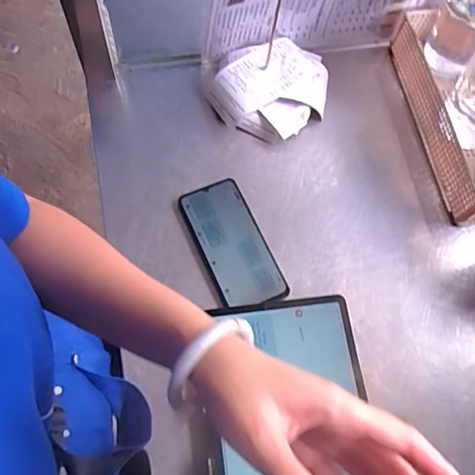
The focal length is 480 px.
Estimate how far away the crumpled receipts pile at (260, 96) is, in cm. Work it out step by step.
Edge pixels: (206, 88), (327, 88)
Real size across the line of sight ≈ 16.4 cm
Size in the image = 327 − 206 = 121 px
Depth = focal length × real size / size in the image = 480 × 16.4 / 121 = 65.1 cm
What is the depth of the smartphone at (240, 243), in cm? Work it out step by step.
Edge pixels: (205, 186), (261, 304)
Real size across the line of sight ≈ 15.7 cm
Size in the image = √((261 − 205)² + (304 − 186)²) = 131 px
Depth = focal length × real size / size in the image = 480 × 15.7 / 131 = 57.5 cm
